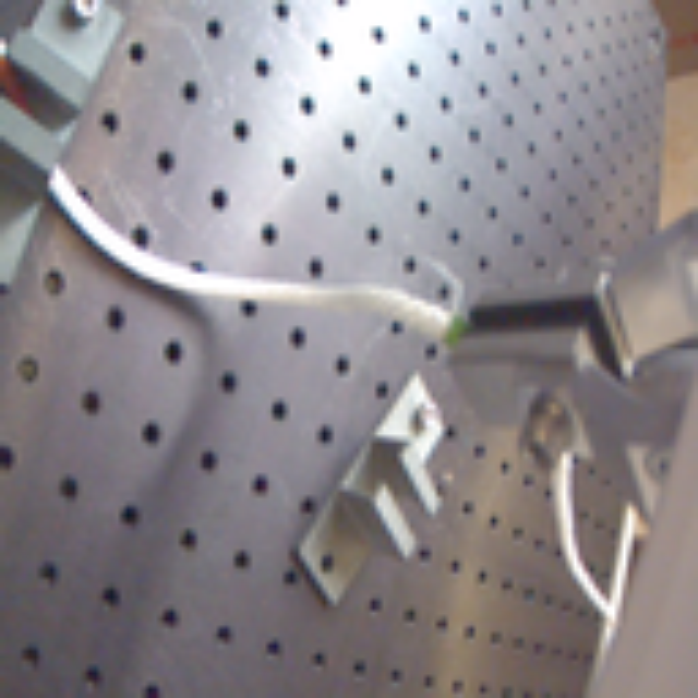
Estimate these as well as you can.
Q: Distance of the surface at <357, 466> from the lens?
A: 12.3cm
B: 25.7cm
A: B
Q: Based on this photo, what's the distance between the surface at <324, 558> and the surface at <46, 100>?
A: 37.6cm
B: 75.7cm
C: 18.6cm
D: 9.2cm
A: C
Q: nearer the camera? the surface at <422, 95> or the surface at <553, 515>
A: the surface at <422, 95>
B: the surface at <553, 515>
A: A
